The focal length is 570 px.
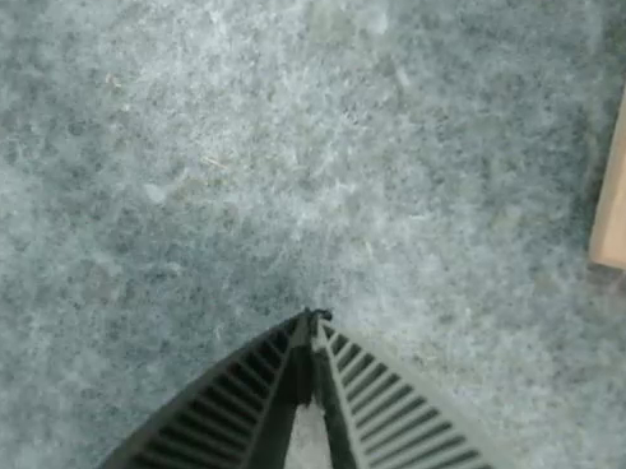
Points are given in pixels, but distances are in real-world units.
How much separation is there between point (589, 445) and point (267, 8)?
0.416ft

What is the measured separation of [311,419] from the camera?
0.435 feet

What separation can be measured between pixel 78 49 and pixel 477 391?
12.8 cm

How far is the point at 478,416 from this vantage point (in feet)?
0.42

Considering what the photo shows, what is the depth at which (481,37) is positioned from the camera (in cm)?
13.7

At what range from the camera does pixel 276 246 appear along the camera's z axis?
13.8cm

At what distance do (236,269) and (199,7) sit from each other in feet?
0.22

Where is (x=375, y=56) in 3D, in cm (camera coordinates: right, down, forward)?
(1.5, -4.3, 13.9)

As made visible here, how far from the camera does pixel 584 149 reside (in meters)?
0.13

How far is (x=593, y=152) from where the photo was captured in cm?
13.2

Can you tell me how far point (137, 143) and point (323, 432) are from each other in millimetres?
83

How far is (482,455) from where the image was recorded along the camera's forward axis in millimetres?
82

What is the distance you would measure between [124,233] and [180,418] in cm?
6.0

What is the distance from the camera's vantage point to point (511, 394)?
5.07 inches

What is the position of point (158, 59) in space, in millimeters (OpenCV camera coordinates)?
(-38, -43, 145)

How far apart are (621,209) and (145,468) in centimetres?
10.6

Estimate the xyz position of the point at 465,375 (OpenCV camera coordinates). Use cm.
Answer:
(3.5, 3.2, 13.0)

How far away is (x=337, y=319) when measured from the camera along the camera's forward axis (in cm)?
13.5
